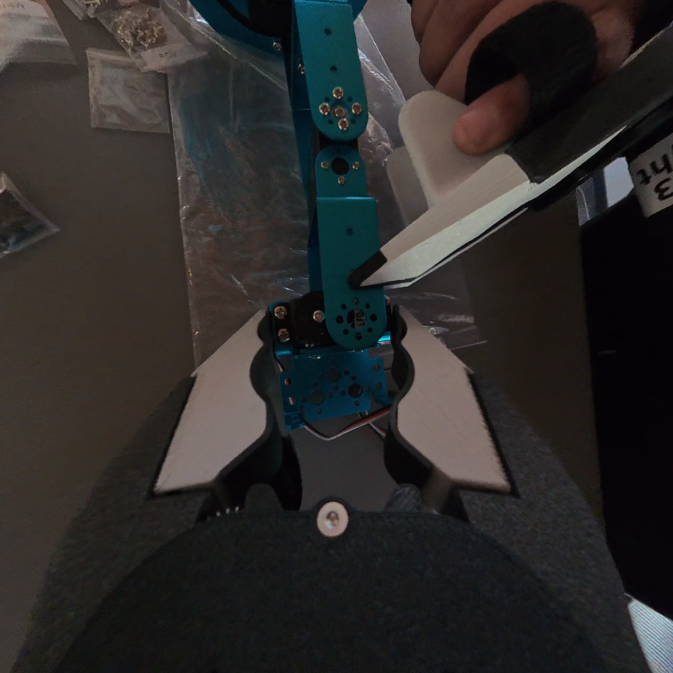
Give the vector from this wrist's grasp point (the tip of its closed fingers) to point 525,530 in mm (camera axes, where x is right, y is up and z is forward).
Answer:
(36, -51, -99)

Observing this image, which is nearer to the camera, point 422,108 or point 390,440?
point 390,440

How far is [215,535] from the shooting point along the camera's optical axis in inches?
1.94

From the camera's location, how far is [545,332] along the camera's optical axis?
0.733ft

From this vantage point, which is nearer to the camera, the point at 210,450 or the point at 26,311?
the point at 210,450

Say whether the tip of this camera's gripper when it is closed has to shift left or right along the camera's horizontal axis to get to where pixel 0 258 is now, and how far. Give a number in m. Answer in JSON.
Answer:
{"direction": "left", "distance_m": 0.162}

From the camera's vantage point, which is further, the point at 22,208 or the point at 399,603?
the point at 22,208

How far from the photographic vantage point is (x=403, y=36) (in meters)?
0.26

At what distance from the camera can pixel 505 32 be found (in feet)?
0.30

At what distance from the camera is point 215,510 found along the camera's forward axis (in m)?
0.06

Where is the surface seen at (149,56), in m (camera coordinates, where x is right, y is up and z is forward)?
(-0.119, 0.179, 0.181)

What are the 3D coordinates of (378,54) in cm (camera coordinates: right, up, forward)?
(3.5, 24.0, 24.0)

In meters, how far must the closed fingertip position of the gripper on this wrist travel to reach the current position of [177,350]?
0.09

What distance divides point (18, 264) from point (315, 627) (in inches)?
7.74

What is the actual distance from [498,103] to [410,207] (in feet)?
0.15

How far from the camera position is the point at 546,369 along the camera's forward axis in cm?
21.5

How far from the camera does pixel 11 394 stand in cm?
12.6

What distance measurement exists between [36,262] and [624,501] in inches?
15.88

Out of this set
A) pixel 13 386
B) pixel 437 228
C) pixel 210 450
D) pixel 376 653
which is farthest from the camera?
pixel 13 386

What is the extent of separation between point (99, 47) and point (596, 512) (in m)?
0.45

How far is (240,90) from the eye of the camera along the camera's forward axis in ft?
0.64

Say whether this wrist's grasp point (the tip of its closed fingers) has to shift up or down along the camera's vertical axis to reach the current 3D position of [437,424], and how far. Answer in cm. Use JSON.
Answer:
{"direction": "down", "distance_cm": 3.8}

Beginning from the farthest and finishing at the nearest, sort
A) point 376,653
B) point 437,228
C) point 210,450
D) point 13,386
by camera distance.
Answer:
point 13,386 → point 437,228 → point 210,450 → point 376,653

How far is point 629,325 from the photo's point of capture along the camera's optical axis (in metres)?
0.22

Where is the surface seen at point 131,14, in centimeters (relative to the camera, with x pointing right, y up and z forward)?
(-13.2, 20.8, 18.2)
